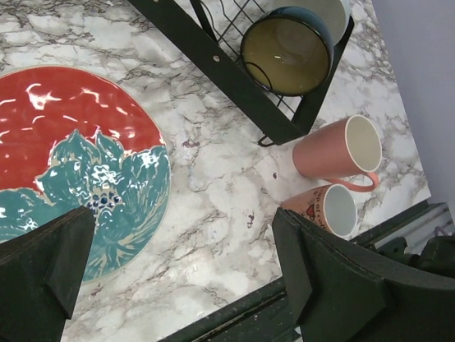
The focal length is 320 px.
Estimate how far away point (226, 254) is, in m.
0.42
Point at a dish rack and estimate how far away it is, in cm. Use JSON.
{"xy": [226, 3], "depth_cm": 47.2}
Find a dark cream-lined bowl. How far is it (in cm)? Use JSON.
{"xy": [287, 48], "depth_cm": 44.9}
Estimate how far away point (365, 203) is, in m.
0.59
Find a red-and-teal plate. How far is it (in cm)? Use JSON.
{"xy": [43, 142], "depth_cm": 31.6}
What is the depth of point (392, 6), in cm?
72.8
